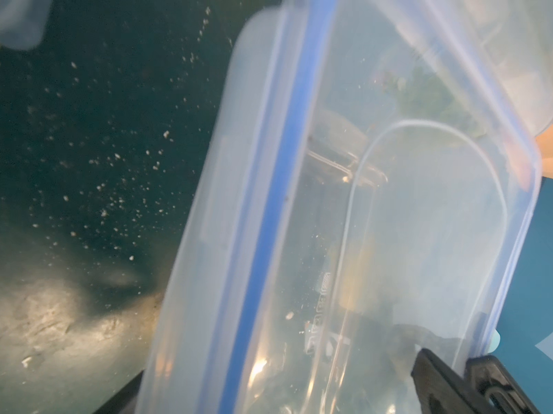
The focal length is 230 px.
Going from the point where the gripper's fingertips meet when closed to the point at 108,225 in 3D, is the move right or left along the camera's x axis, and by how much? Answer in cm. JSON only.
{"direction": "left", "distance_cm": 7.4}

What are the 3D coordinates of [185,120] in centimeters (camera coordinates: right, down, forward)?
(-3.7, -3.3, 10.2)

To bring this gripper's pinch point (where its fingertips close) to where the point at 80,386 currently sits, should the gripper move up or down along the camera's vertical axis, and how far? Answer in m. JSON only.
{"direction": "down", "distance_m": 0.018}

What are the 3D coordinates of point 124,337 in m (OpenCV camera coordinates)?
(-0.069, 0.057, 0.109)

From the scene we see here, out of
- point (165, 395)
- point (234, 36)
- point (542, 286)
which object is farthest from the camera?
point (542, 286)

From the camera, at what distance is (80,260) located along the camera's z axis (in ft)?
0.315

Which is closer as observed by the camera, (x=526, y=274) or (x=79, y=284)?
(x=79, y=284)

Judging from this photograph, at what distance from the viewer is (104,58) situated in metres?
0.087

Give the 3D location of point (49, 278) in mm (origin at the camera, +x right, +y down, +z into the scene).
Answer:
(-85, 25, 93)

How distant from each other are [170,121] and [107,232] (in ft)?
0.159

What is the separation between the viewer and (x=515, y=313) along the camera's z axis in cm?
42.4

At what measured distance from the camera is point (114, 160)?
0.094 m

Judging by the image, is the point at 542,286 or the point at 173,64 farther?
the point at 542,286

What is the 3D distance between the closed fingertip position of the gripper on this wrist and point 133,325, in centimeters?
7.6

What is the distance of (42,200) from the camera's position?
87mm

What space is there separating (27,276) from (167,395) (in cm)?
6.5

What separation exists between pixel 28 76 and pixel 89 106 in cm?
1.5

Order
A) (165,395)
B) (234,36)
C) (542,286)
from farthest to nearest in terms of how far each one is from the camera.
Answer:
1. (542,286)
2. (234,36)
3. (165,395)

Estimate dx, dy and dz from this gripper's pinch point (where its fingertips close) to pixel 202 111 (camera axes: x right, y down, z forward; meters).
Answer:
(-0.039, -0.094, 0.013)

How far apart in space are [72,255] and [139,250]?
21 millimetres

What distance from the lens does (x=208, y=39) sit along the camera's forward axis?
0.100m

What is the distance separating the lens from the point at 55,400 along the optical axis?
102mm

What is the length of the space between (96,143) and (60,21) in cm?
3.4

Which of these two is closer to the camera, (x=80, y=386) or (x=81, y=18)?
(x=81, y=18)

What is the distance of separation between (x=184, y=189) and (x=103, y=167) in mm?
29

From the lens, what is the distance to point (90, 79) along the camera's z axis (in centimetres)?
8.7

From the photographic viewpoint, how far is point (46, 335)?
3.76 inches
